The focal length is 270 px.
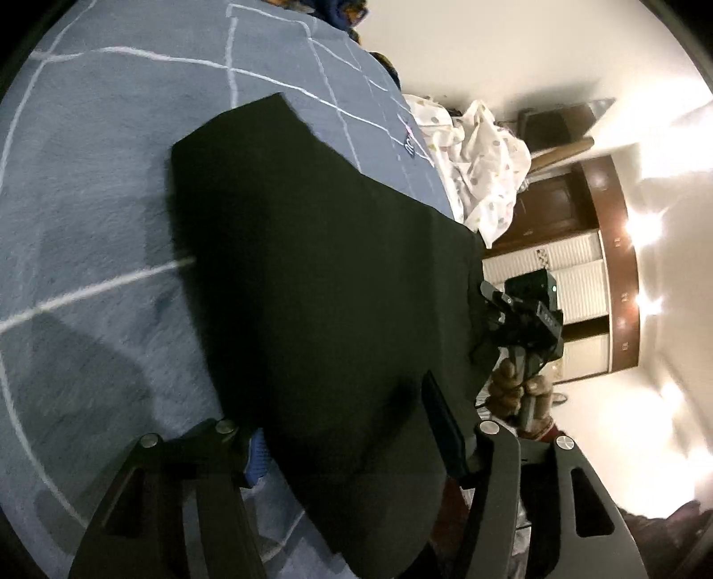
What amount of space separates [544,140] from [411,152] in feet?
5.047

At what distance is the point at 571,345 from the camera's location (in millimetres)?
2939

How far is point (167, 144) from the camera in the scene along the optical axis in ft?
0.275

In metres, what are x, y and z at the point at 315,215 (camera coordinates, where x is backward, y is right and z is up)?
(-0.102, -0.016, 0.033)

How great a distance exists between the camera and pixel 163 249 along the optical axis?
8.2 centimetres

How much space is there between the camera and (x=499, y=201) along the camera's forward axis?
32.53 inches

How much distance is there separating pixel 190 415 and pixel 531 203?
416.1 centimetres

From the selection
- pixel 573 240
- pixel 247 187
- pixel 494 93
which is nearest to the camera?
pixel 247 187

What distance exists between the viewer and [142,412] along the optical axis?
0.065m

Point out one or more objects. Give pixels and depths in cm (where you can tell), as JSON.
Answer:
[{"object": "blue-grey blanket", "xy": [88, 187]}, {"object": "white spotted sheet", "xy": [481, 169], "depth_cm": 80.3}, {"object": "dark wooden wardrobe", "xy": [615, 267]}]

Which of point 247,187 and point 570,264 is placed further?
point 570,264

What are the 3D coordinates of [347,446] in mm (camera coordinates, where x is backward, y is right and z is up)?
(-94, -4, -56)

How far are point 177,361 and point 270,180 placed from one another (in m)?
0.074

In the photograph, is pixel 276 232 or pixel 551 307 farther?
pixel 551 307

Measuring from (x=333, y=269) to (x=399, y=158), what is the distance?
0.279m

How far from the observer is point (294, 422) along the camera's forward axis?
0.087m

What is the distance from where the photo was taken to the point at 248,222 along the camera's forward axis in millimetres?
86

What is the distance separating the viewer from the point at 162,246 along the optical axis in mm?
82
